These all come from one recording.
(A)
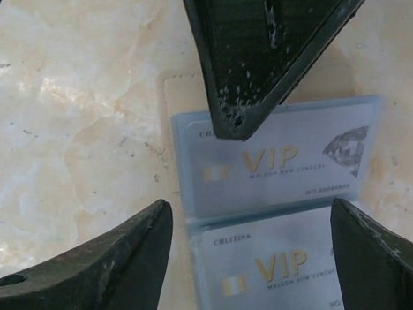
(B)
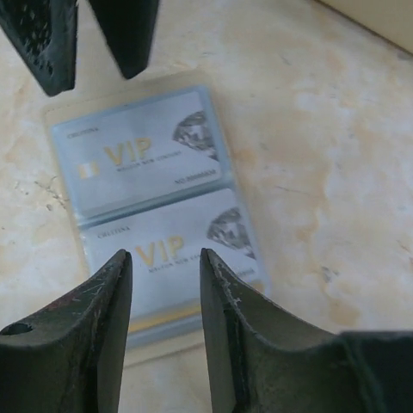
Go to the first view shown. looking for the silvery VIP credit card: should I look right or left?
right
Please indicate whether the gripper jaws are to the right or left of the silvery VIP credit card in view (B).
right
